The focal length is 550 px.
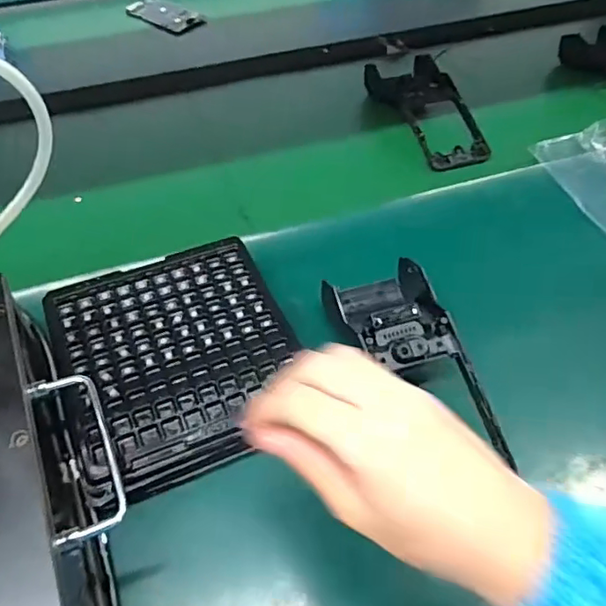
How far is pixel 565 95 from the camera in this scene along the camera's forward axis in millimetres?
708

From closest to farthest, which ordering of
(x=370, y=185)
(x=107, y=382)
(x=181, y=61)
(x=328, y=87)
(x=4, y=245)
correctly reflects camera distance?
(x=107, y=382) < (x=4, y=245) < (x=370, y=185) < (x=328, y=87) < (x=181, y=61)

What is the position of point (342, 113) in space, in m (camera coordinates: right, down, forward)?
(0.048, -0.243, 0.711)

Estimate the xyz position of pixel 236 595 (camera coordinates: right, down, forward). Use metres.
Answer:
(-0.042, 0.181, 0.339)

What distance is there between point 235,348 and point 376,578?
6.73 inches

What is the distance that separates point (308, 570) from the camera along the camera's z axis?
1.142 ft

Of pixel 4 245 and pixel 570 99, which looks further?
pixel 570 99

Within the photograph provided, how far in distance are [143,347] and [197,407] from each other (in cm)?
6.4

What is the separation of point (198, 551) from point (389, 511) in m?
0.16

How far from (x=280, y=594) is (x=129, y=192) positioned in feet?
1.31

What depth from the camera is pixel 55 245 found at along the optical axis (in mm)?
478

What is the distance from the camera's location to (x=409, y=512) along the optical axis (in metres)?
0.24

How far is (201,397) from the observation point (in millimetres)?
362

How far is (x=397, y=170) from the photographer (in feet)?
2.08

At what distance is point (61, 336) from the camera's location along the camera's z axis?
0.39 meters

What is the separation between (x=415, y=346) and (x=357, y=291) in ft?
0.28

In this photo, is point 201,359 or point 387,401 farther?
point 201,359

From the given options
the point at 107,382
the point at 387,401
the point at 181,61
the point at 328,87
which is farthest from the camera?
the point at 181,61

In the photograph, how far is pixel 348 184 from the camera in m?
0.62

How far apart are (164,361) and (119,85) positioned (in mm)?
451

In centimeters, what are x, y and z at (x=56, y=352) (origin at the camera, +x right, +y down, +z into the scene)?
(-17.3, 3.5, 37.2)

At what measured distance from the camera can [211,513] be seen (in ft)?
1.17

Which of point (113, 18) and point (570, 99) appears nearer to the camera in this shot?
point (570, 99)
